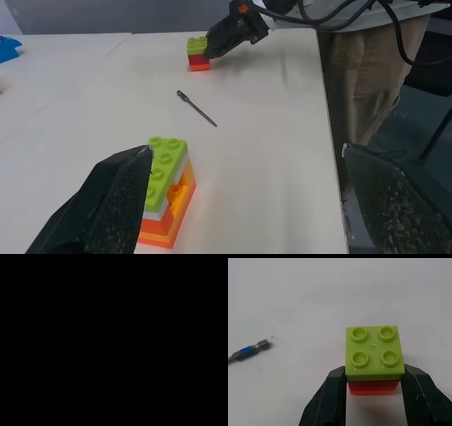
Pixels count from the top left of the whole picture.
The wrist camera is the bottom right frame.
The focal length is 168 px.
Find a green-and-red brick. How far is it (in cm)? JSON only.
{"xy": [374, 359], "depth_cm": 8.7}
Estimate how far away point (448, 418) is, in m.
0.059
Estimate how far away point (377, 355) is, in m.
0.088
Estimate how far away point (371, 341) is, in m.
0.092
